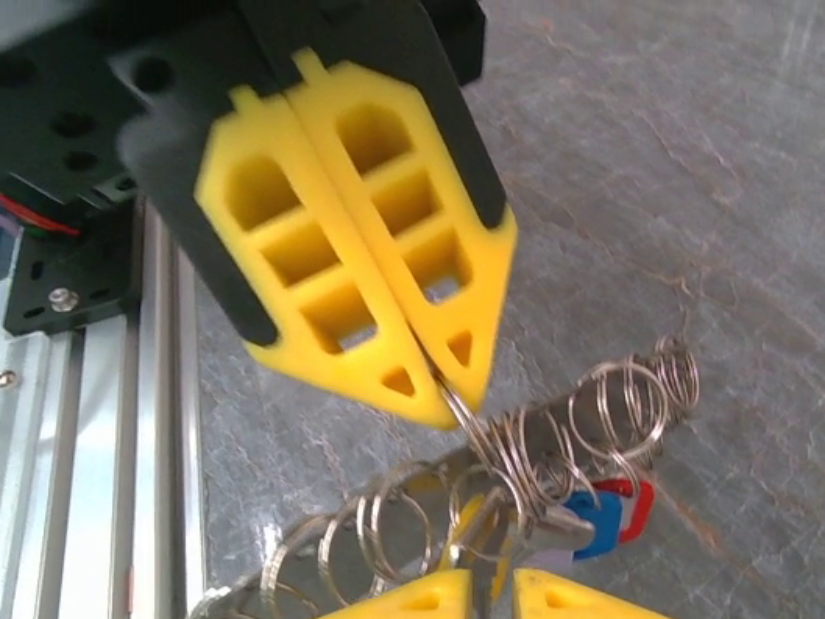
1. By how much, and which way, is the blue key at column 598, row 526 off to the side of the gripper?
right by 2.6 cm
2. How far does the blue key at column 598, row 526 lie from the point of view of this shot?
15.1 cm
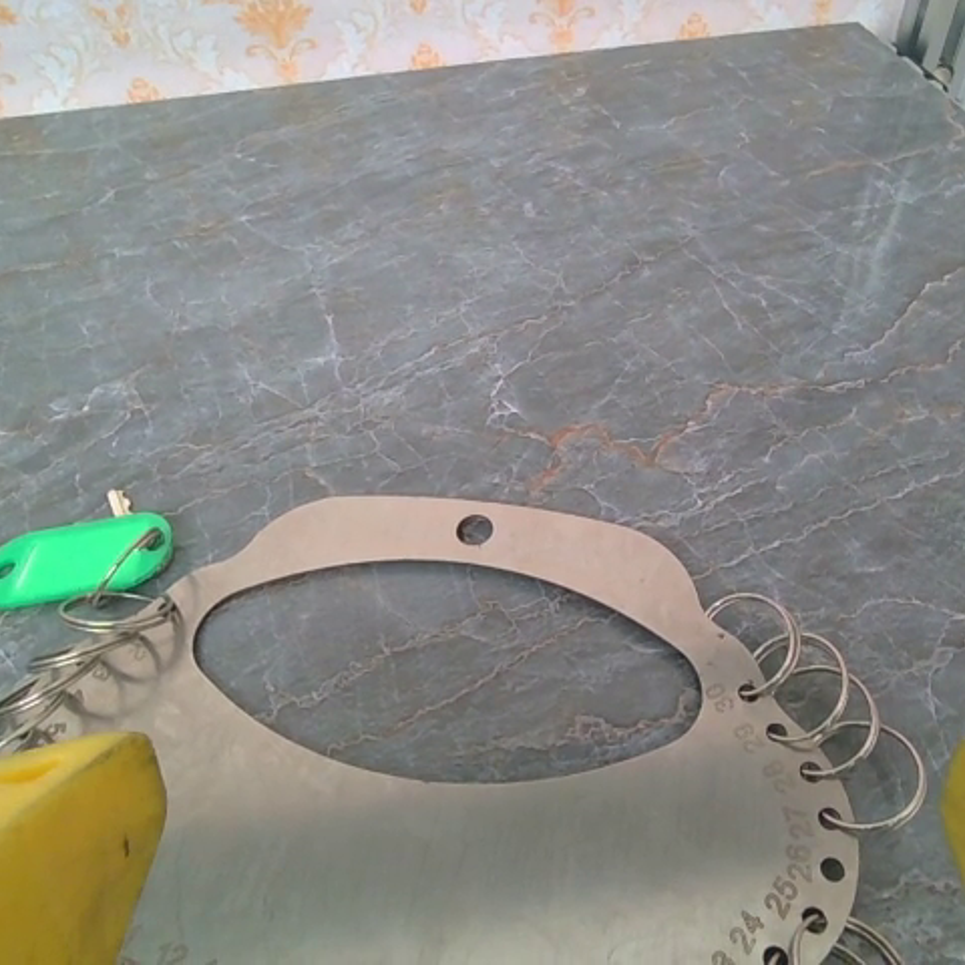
3. By how much, and which way, is the green key at column 73, row 561 off to the side of the gripper?
left by 11.9 cm
4. How far does the green key at column 73, row 561 lie from the point of view of this shot?
19.3 cm
